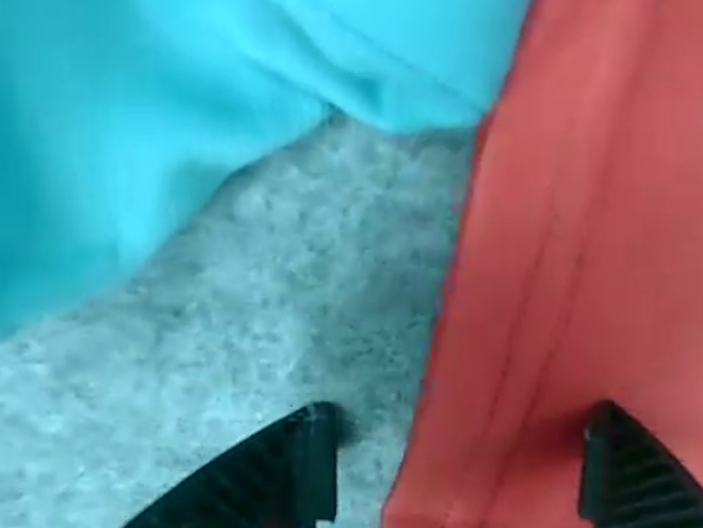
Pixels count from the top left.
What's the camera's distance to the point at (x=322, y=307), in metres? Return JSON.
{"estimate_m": 0.114}

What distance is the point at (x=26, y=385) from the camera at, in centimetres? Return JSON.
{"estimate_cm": 12.0}

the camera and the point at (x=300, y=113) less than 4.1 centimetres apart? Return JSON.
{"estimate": false}

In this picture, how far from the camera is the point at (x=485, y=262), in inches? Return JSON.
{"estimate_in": 4.0}

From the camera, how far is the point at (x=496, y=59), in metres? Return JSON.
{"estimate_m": 0.077}

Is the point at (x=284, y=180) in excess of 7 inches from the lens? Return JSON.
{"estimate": false}

